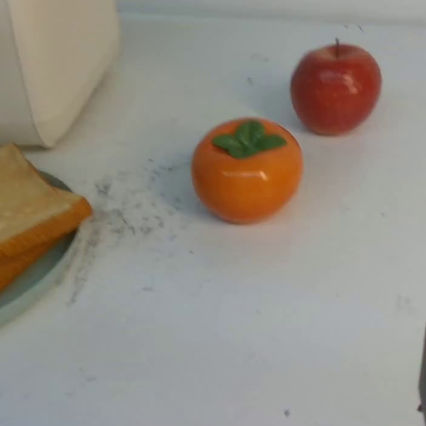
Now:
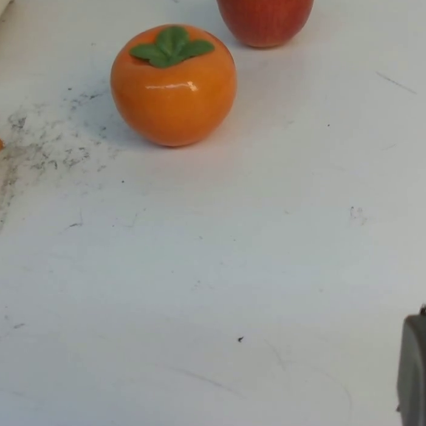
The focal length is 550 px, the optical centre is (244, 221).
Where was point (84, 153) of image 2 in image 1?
[159, 222]
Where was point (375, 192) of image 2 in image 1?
[425, 287]
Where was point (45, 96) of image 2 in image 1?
[129, 165]
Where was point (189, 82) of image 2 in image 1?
[261, 172]
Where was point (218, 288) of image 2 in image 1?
[271, 366]
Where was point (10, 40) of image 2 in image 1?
[101, 109]
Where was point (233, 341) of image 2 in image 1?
[281, 419]
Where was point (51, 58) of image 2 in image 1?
[136, 129]
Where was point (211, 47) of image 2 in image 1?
[283, 142]
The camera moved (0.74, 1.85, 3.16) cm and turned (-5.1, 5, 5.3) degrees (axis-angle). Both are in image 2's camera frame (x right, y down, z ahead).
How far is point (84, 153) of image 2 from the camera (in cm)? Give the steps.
In image 1: (159, 222)
Lens distortion: small
Corrected for the turn = (159, 222) rotated by (5.1, -5, -5.3) degrees = (107, 183)
Shift in y = 183 − 153 = 30 px
Pixels from centre = 183 − 221 = -38 px
Depth = (focal length × move down − pixels from centre × move ahead) / shift = (550 × 1.85 − (-38) × 3.16) / 30 = (1017.5 − (-120.08)) / 30 = 1137.58 / 30 = 37.9 cm
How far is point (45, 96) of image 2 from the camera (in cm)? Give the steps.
In image 1: (129, 165)
Lens distortion: small
Corrected for the turn = (129, 165) rotated by (5.1, -5, -5.3) degrees = (69, 127)
Shift in y = 127 − 96 = 31 px
Pixels from centre = 127 − 221 = -94 px
Depth = (focal length × move down − pixels from centre × move ahead) / shift = (550 × 1.85 − (-94) × 3.16) / 31 = (1017.5 − (-297.04)) / 31 = 1314.54 / 31 = 42.4 cm
